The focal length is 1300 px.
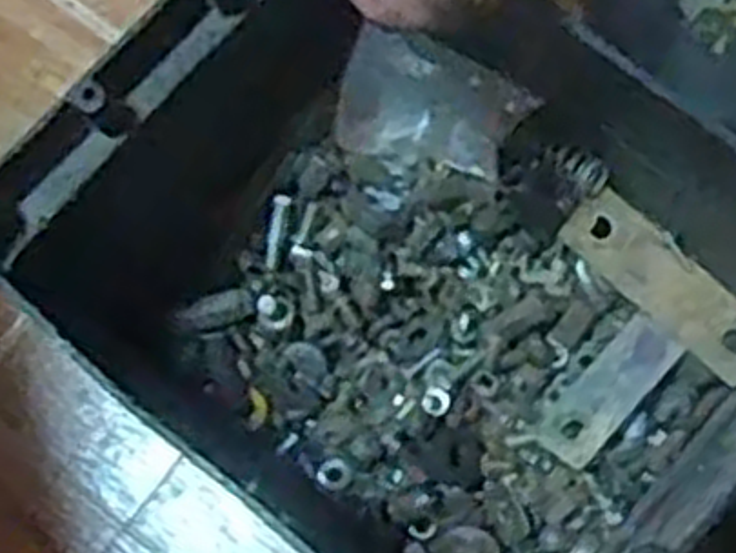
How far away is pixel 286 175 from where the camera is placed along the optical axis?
0.486 m

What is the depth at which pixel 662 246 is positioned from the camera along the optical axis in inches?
17.83

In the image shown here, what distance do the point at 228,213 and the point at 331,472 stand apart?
102 millimetres

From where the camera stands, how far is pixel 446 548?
1.536 ft

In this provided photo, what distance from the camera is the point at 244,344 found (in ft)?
1.604

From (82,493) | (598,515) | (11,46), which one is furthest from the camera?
(11,46)

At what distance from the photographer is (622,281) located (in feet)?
1.498

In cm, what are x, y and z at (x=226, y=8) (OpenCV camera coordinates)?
(-4.3, -8.2, 40.5)

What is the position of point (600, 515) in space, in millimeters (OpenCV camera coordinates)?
(82, 85, 454)

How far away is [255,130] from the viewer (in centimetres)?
47.7

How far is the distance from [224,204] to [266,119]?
35mm

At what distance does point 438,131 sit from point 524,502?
13.7cm

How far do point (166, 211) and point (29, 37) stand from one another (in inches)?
5.34

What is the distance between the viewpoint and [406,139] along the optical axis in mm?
473

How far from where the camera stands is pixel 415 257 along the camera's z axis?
0.486 meters

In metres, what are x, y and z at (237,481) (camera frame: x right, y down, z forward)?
(-0.048, 0.075, 0.480)

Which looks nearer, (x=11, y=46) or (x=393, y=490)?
(x=393, y=490)

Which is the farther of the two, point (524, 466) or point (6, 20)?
point (6, 20)

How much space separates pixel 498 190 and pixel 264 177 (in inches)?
3.40

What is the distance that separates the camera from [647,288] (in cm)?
45.3

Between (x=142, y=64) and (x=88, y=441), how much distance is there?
0.174m

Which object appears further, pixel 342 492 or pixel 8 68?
pixel 8 68

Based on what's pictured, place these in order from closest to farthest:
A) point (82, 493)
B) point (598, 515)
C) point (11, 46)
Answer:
point (598, 515)
point (82, 493)
point (11, 46)
